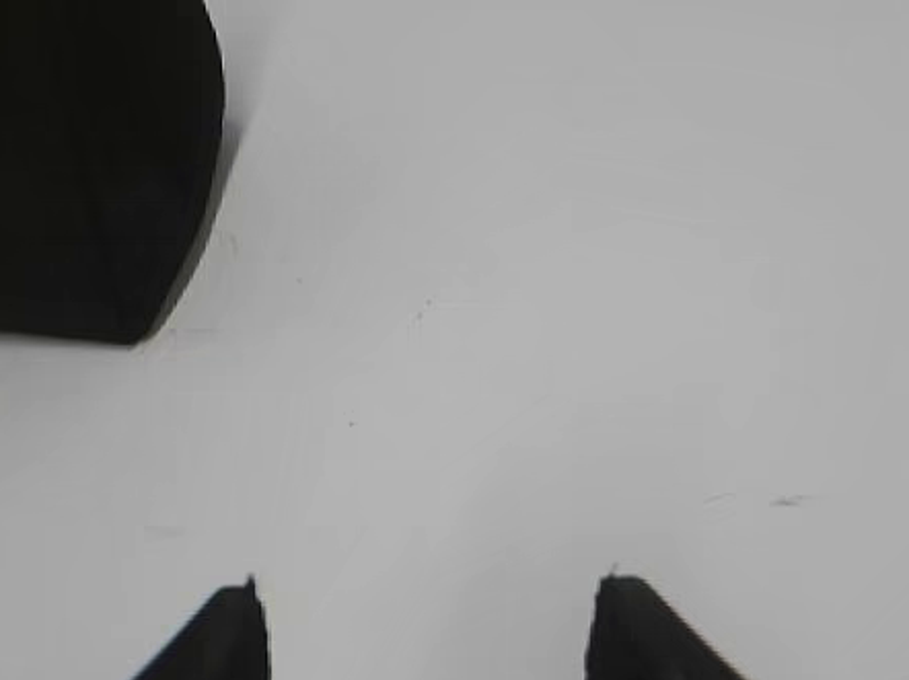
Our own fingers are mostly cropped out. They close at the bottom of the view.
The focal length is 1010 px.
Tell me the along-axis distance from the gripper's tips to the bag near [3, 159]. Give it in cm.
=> 28.4 cm
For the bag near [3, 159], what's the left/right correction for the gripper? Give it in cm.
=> 15.1 cm to the left
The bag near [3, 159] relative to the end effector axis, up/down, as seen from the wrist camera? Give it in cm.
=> 1.9 cm up
